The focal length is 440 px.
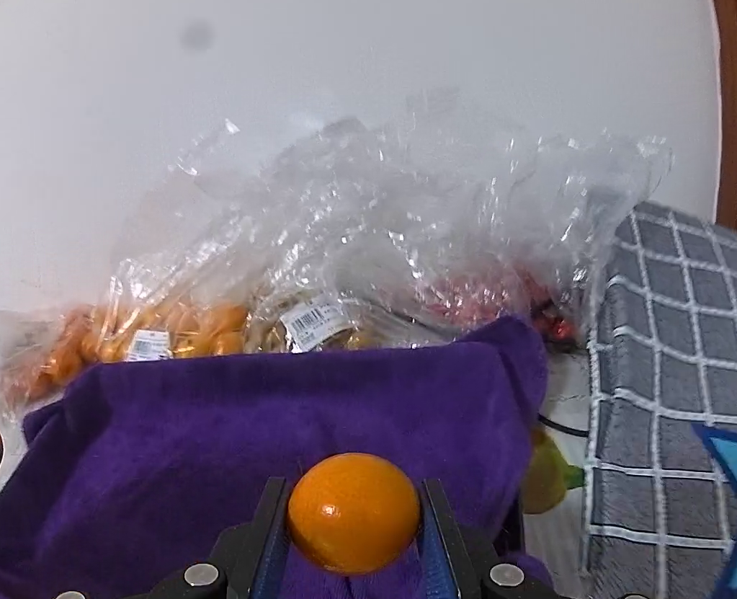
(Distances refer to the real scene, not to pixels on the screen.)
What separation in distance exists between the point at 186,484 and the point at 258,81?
1.144 ft

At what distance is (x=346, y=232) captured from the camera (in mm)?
355

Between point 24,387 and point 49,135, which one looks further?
point 49,135

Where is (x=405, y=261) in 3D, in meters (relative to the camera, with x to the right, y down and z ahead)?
(0.028, -0.030, 0.340)

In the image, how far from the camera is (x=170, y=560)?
0.644 ft

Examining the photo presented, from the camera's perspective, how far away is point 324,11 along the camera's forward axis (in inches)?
13.71

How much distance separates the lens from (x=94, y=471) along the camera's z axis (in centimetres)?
26.3

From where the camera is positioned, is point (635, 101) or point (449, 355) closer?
point (449, 355)

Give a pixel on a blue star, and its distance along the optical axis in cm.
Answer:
(733, 442), 18.3 cm

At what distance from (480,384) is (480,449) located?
4.2cm

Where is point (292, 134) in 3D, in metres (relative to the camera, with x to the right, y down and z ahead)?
(-0.070, -0.159, 0.398)

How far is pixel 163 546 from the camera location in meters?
0.206

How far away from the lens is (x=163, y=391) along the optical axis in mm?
315

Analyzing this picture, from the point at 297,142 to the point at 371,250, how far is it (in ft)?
0.458

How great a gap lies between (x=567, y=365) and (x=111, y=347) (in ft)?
1.336

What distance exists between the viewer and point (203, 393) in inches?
12.25

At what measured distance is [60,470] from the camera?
0.848ft

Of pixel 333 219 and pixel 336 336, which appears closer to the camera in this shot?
pixel 336 336

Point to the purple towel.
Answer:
(230, 435)
